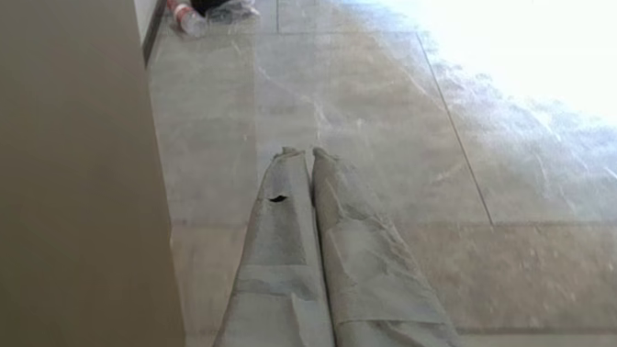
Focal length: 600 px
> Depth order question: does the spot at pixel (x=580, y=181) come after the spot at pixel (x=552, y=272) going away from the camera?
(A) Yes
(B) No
A
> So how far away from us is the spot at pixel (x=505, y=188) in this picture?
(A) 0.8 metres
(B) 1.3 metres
B
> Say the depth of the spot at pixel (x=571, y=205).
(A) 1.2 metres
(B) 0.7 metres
A
